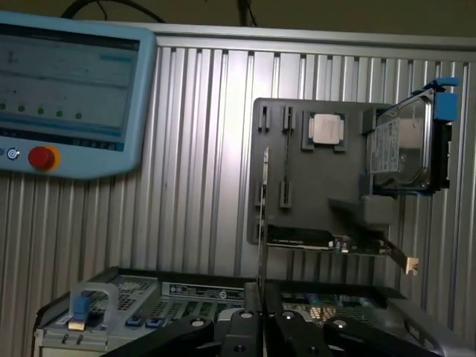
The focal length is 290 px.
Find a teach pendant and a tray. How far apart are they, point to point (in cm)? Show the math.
Teach pendant: at (68, 89), depth ≈ 42.1 cm
Tray: at (297, 193), depth ≈ 43.1 cm
Offset in the image plane ≈ 36.8 cm
Depth offset = 43.1 - 42.1 = 1.0 cm
Total distance = √(offset in the image plane² + depth offset²) = √(36.8² + 1.0²) = 36.8 cm
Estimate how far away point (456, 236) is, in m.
0.432
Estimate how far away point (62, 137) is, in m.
0.417
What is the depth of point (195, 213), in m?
0.444
